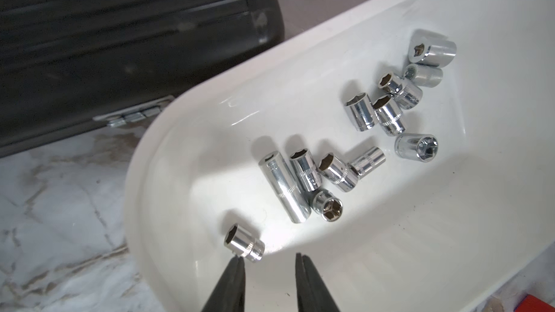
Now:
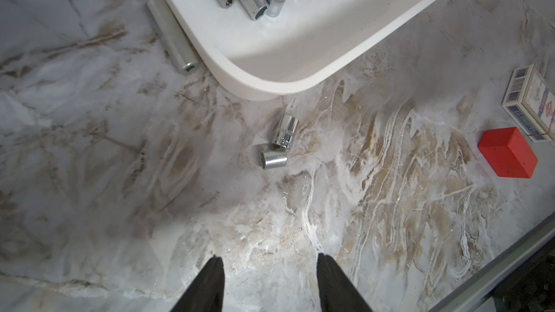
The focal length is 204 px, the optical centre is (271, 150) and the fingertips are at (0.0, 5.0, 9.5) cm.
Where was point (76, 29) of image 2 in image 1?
[101, 240]
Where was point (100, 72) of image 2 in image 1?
[124, 280]
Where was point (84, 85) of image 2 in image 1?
[107, 294]
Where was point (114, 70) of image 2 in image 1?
[138, 277]
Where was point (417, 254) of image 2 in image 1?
out of view
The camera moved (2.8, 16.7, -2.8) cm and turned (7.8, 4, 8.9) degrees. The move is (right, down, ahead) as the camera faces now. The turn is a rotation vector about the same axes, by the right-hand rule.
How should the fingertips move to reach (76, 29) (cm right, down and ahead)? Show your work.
Match in image 1: (101, 240)
Lens distortion: small
Without the rotation = (101, 240) rotated by (-7.8, -4, -8.9) degrees = (80, 314)
Shift in y = 314 - 29 = 285 px
Pixels from centre = 314 - 150 = 164 px
Depth = (focal length * move down - pixels from centre * move ahead) / shift = (204 * 16.7 - 164 * (-2.8)) / 285 = (3406.8 - (-459.2)) / 285 = 3866 / 285 = 13.6 cm
Right of the camera ≈ -13.1 cm
Down from the camera ≈ -7.6 cm
Offset = (right, down, depth) - fingertips = (-13.1, -7.6, 13.6) - (0.0, 5.0, 9.5) = (-13.1, -12.6, 4.1) cm
Would the fingertips close on that exact spot? no
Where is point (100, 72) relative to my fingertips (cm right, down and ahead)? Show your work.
Match in image 1: (124, 280)
Lens distortion: small
Without the rotation = (124, 280) rotated by (-7.8, -4, -8.9) degrees = (110, 360)
Shift in y = 360 - 72 = 288 px
Pixels from centre = 360 - 150 = 210 px
Depth = (focal length * move down - pixels from centre * move ahead) / shift = (204 * 16.7 - 210 * (-2.8)) / 288 = (3406.8 - (-588)) / 288 = 3994.8 / 288 = 13.9 cm
Right of the camera ≈ -11.7 cm
Down from the camera ≈ -5.1 cm
Offset = (right, down, depth) - fingertips = (-11.7, -5.1, 13.9) - (0.0, 5.0, 9.5) = (-11.7, -10.1, 4.4) cm
Would the fingertips close on that exact spot? no
